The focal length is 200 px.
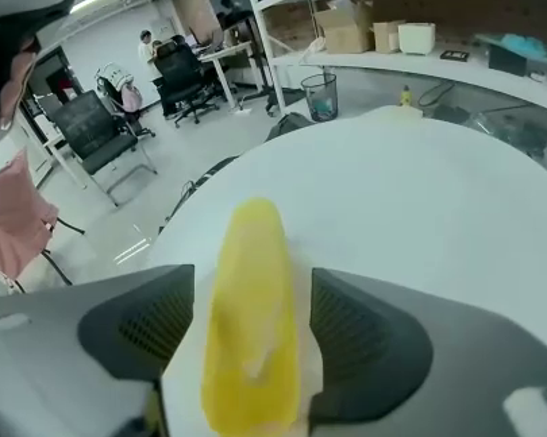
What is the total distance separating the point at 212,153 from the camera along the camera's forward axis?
64.45 inches

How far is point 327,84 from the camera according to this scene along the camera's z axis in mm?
997

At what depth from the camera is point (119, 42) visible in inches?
101.54

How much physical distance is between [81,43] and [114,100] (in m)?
3.054

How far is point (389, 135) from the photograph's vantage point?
9.96 inches

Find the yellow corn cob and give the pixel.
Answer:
(250, 335)

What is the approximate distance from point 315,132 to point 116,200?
6.311 feet

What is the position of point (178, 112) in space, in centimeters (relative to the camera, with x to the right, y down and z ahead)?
(-146.6, -160.0, 264.1)

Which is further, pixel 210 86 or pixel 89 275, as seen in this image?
pixel 210 86

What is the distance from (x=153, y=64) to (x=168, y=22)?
2.419 m

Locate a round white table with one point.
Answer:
(453,219)

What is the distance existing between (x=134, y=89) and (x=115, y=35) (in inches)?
113.48

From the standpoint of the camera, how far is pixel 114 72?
1527 millimetres

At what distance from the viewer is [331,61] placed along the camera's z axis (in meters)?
0.858

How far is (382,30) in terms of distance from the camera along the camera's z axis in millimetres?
598

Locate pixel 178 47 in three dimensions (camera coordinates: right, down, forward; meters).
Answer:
(-1.191, -2.126, 1.820)

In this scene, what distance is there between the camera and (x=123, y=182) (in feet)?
5.599

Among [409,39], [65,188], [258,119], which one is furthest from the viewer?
[65,188]

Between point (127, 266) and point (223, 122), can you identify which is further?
point (223, 122)
